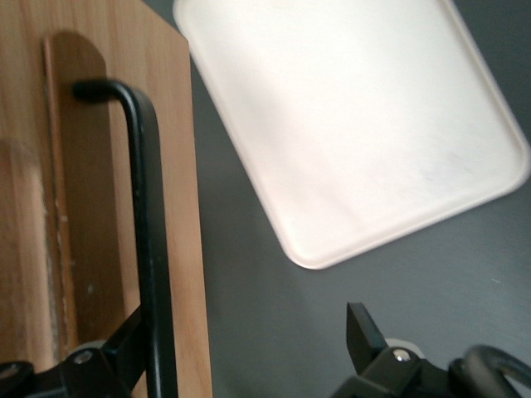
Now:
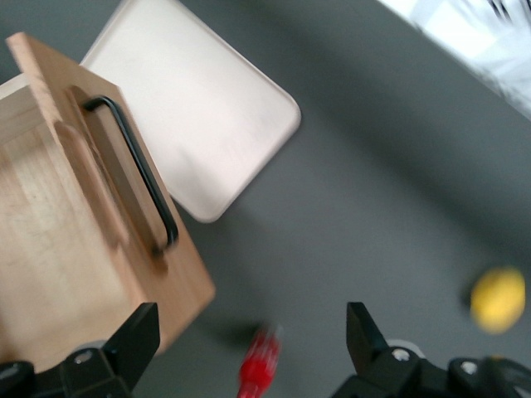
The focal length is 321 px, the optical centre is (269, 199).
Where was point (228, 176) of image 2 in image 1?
[362, 217]
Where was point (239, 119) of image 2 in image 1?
[417, 143]
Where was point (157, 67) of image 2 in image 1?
[327, 11]
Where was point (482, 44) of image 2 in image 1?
out of view
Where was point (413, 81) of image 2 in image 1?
out of view
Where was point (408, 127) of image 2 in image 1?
out of view
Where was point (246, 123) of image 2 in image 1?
[426, 154]
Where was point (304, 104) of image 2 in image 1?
out of view
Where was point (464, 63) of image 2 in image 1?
out of view
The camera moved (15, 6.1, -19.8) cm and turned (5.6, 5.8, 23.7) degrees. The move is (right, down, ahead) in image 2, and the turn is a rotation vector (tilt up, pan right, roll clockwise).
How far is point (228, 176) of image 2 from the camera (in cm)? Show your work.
Same point in image 1: (362, 217)
Lens distortion: small
With the camera's turn undone = (362, 217) rotated by (-5.6, -5.8, -23.7) degrees = (335, 215)
Parallax in x = 335 - 228 = 107 px
Pixels from centre = 335 - 269 = 66 px
Depth = (focal length * move right - pixels from centre * move ahead) / parallax = (321 * 15 - 66 * (-19.8)) / 107 = (4815 - (-1306.8)) / 107 = 6121.8 / 107 = 57.2 cm
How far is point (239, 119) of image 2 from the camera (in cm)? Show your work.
Same point in image 1: (417, 143)
Lens distortion: small
With the camera's turn undone = (417, 143) rotated by (-5.6, -5.8, -23.7) degrees = (351, 130)
Parallax in x = 351 - 239 = 112 px
Pixels from centre = 351 - 269 = 82 px
Depth = (focal length * move right - pixels from centre * move ahead) / parallax = (321 * 15 - 82 * (-19.8)) / 112 = (4815 - (-1623.6)) / 112 = 6438.6 / 112 = 57.5 cm
